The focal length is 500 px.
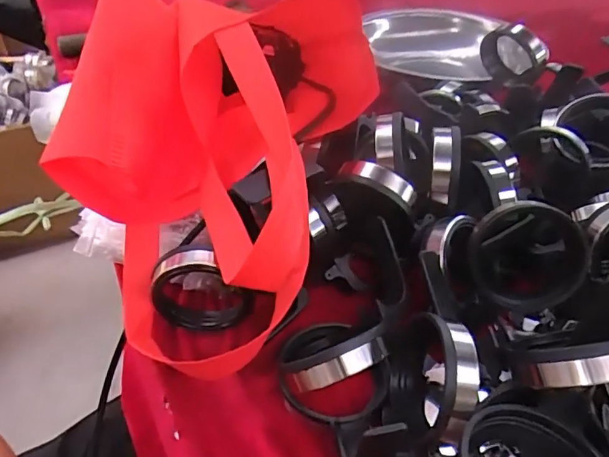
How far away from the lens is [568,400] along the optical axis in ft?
0.88

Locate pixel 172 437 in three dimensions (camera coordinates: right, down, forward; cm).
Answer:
(-8.0, 12.6, 30.0)

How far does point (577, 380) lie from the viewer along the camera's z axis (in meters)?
0.24

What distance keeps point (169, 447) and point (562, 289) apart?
27.2 cm

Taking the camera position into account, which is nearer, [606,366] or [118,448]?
[606,366]

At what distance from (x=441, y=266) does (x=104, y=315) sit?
1252 mm

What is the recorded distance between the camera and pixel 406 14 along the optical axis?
2.564ft

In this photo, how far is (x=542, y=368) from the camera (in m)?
0.25

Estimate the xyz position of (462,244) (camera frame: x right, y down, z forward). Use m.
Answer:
(0.120, 0.012, 0.377)

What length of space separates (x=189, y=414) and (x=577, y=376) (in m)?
0.22

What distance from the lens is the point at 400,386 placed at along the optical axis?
29.7cm

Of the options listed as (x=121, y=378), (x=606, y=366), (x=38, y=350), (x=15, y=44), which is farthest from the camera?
(x=15, y=44)

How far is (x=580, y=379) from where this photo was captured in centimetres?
24.0

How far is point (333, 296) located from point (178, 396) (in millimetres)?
140

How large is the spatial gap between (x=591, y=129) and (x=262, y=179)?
0.34m

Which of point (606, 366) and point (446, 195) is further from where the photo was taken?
point (446, 195)

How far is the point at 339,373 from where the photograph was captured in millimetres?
275

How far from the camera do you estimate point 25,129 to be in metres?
1.32

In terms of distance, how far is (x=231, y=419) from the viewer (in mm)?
307

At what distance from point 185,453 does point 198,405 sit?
29 mm

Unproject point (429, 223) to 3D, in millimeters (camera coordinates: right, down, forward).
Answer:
(93, -4, 372)

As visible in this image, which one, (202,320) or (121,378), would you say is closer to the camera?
(202,320)

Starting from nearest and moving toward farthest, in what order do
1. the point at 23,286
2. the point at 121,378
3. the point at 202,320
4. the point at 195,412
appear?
the point at 195,412, the point at 202,320, the point at 121,378, the point at 23,286
